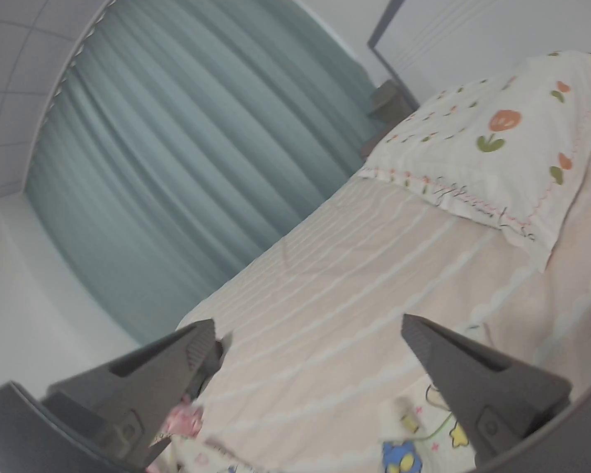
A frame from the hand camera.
Q: Which has more distance from the camera: the spot at pixel (x=224, y=269) or the spot at pixel (x=344, y=407)?
A: The spot at pixel (x=224, y=269) is further away.
Q: So how far away from us is the spot at pixel (x=391, y=377) in this picture?
A: Its depth is about 7.8 inches.
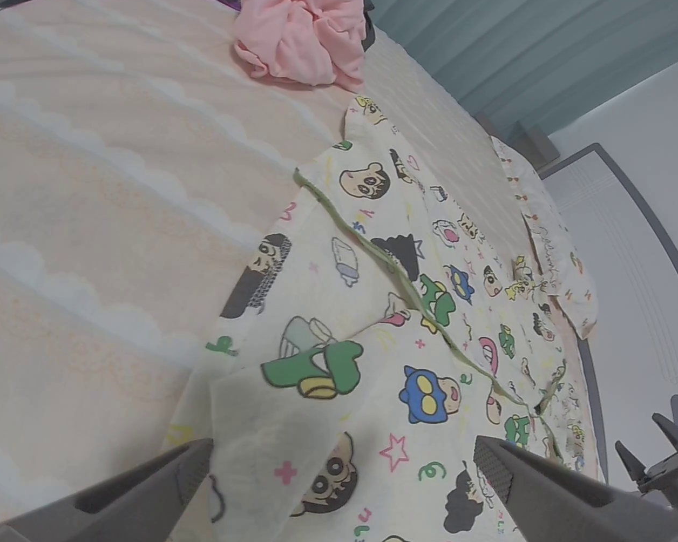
Q: Which has more distance from the camera: the spot at pixel (x=119, y=183) or the spot at pixel (x=413, y=156)?
A: The spot at pixel (x=413, y=156) is further away.
Q: So how far away from us is the spot at pixel (x=513, y=350) in this picture?
A: Its depth is about 12.5 inches.
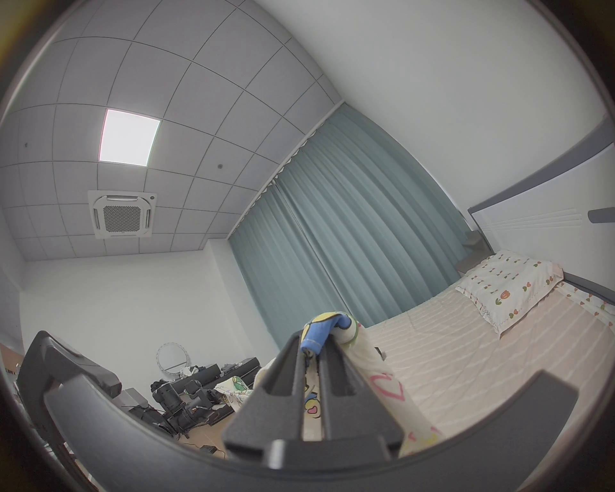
Q: Which has more distance from the camera: the spot at pixel (x=238, y=174) or the spot at pixel (x=188, y=263)?
A: The spot at pixel (x=188, y=263) is further away.
Q: So how far away from us is the spot at pixel (x=246, y=229) in this picture?
A: Its depth is about 118.3 inches.
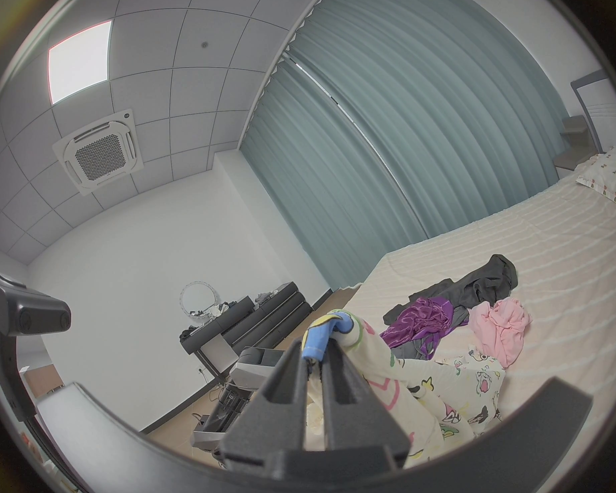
Q: Which has more distance from the camera: the spot at pixel (x=290, y=244) or the spot at pixel (x=349, y=159)?
A: The spot at pixel (x=290, y=244) is further away.
Q: So how far away from us is the spot at pixel (x=425, y=154) in this picture?
A: Its depth is about 43.0 inches.
